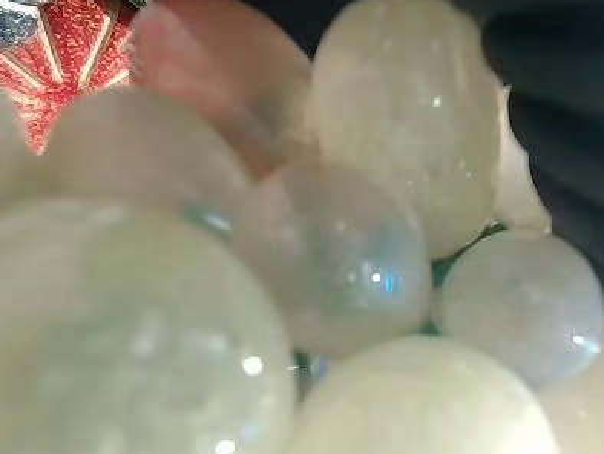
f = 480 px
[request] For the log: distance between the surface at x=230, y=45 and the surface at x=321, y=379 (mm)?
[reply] 46 millimeters.
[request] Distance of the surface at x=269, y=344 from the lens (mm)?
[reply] 59 millimeters.
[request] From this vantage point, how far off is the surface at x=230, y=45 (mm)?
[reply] 71 millimeters.
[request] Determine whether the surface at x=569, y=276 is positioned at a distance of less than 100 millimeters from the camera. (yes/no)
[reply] Yes.
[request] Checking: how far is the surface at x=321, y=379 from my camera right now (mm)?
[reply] 63 millimeters.
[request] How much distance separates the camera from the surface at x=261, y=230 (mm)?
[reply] 64 millimeters.
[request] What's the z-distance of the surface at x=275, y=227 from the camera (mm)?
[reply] 63 millimeters.
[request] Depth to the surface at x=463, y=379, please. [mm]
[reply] 57 millimeters.
